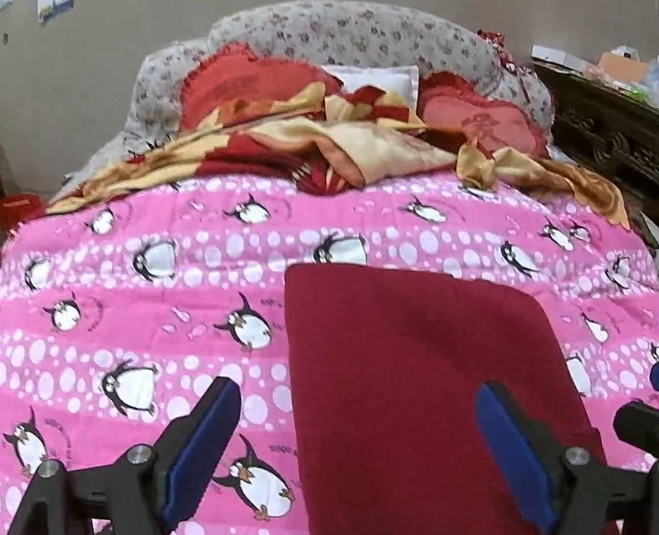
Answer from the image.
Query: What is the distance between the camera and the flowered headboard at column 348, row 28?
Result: Maybe 32.1 inches.
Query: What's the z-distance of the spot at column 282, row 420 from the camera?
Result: Approximately 9.3 inches.
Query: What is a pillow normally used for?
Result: It supports the head while resting or sleeping.
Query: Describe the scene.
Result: A bed with a pink penguin-print cover has a folded dark red cloth lying on it, with two gripper fingers in the foreground. A crumpled patterned blanket and several pillows lie near a rounded floral headboard. A dark carved piece of furniture with clutter on top stands to the right.
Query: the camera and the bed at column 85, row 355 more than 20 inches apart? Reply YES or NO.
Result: NO
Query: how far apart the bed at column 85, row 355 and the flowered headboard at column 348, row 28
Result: They're about 38.1 inches apart.
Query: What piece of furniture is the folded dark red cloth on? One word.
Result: Bed
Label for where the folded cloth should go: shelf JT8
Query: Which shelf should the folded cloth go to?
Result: Shelf JT8
